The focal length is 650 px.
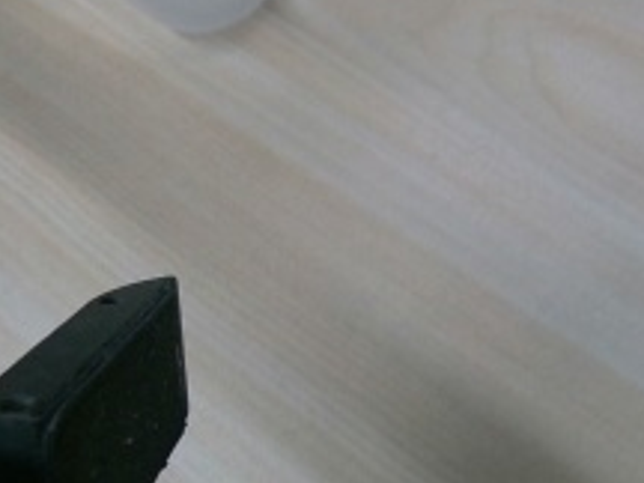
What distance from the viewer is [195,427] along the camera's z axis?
0.530 ft

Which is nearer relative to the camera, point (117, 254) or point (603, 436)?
point (603, 436)

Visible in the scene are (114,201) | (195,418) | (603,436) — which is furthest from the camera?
(114,201)

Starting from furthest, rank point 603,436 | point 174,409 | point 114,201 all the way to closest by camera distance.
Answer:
point 114,201
point 603,436
point 174,409

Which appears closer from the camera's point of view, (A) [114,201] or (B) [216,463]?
(B) [216,463]

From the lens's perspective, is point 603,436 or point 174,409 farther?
point 603,436

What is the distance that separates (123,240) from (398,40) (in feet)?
0.312

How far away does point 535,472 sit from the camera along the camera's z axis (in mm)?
142

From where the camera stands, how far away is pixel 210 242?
0.583 feet

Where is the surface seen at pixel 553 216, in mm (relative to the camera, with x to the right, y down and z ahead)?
(59, -7, 162)

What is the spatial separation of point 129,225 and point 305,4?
8.3 cm

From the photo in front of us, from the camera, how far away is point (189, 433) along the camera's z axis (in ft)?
0.529

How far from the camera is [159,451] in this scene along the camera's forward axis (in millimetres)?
89

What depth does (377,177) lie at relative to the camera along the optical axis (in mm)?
175

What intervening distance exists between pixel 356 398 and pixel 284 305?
0.030 m

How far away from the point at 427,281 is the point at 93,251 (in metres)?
0.091

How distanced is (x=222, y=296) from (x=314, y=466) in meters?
0.050

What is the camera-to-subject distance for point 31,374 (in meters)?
0.073

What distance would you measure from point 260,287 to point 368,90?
2.48 inches

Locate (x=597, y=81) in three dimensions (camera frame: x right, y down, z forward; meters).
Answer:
(0.075, -0.044, 0.171)

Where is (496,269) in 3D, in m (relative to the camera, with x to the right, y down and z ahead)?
(0.044, 0.007, 0.160)

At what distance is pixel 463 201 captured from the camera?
0.168 metres

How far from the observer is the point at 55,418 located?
0.216ft
